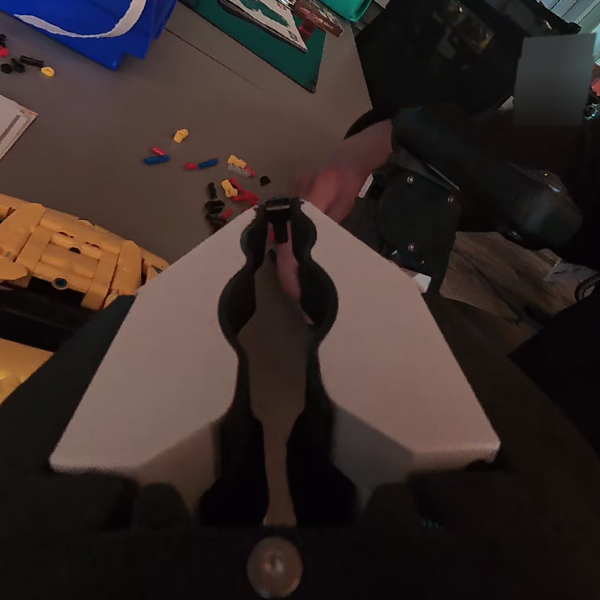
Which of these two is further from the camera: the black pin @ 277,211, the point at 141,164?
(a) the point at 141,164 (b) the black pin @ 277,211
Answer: a
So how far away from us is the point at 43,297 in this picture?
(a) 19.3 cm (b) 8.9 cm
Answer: a
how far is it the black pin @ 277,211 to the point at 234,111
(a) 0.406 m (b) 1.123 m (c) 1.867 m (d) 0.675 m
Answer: a
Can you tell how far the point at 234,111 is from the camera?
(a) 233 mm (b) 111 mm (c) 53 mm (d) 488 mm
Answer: d
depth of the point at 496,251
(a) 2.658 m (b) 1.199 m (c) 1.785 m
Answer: a
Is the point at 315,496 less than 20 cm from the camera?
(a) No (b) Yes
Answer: a
